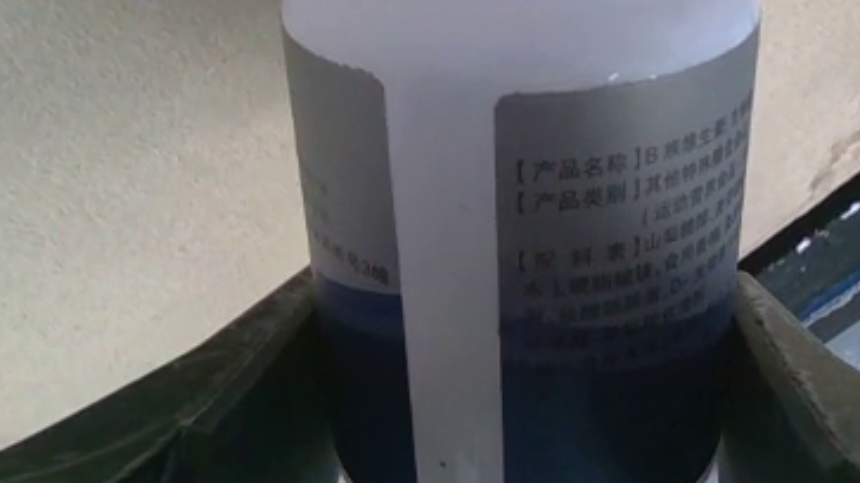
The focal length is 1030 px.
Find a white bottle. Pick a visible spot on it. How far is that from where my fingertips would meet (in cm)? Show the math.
Where the fingertips would meet: at (533, 281), depth: about 14.8 cm
White bottle: at (517, 17), depth: about 9.0 cm
Forward = object depth - fingertip depth = 9.0 - 14.8 = -5.8 cm
Right of the fingertips: about 0.1 cm
Down from the fingertips: about -3.3 cm
Distance = sqrt(forward^2 + right^2 + down^2) = sqrt((-5.8)^2 + 0.1^2 + (-3.3)^2) = 6.7 cm
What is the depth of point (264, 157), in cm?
18.6
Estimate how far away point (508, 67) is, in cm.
9.0
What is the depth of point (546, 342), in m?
0.102
